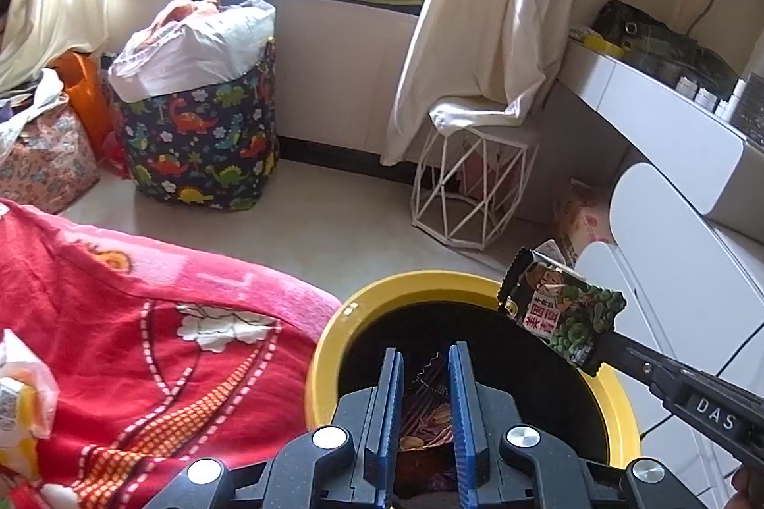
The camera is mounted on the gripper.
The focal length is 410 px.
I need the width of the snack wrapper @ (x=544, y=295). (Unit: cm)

~4.4 centimetres

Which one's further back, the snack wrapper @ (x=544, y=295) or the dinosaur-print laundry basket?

the dinosaur-print laundry basket

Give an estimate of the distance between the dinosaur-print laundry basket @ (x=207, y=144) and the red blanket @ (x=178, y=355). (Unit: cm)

~92.4 centimetres

